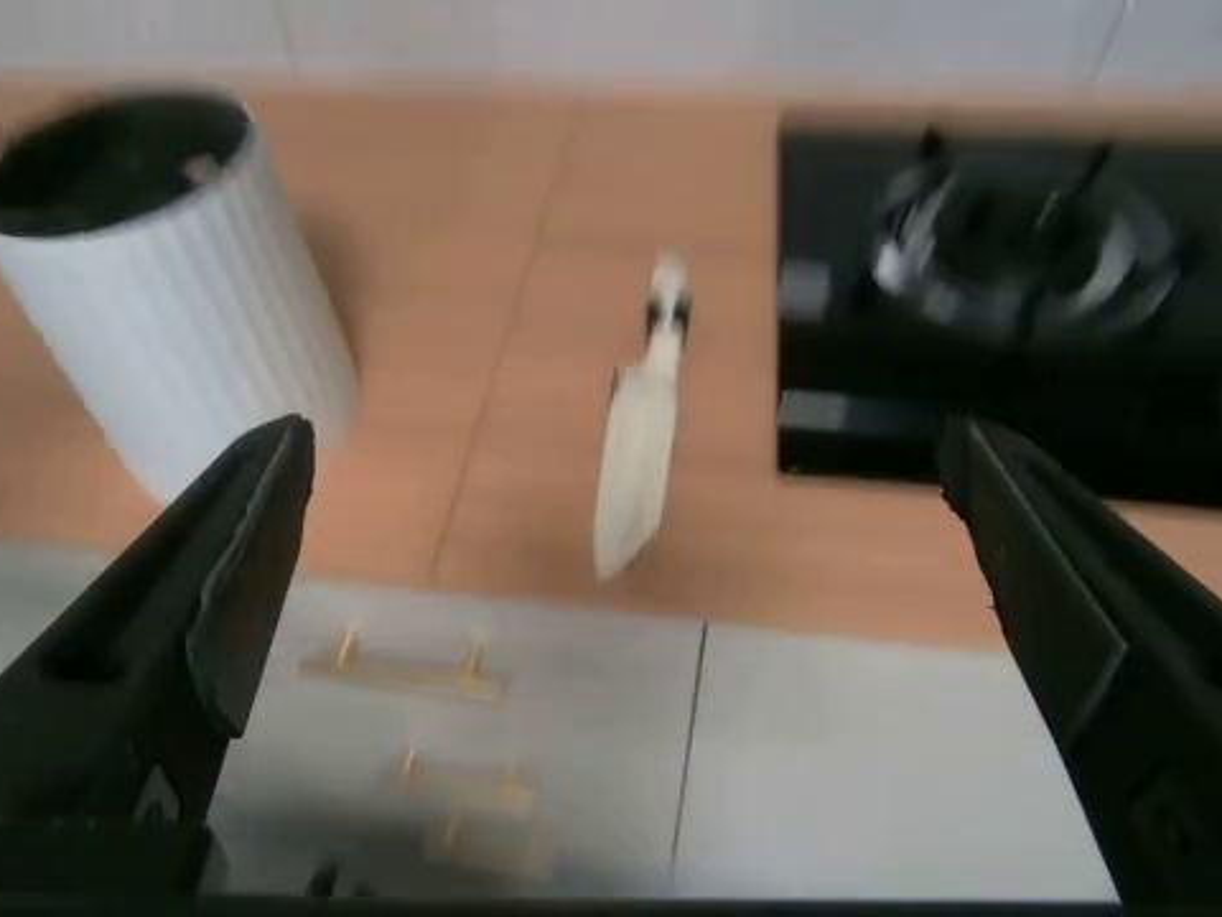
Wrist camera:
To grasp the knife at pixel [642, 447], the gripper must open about 0.038 meters.
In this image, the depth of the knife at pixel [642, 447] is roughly 0.472 meters.
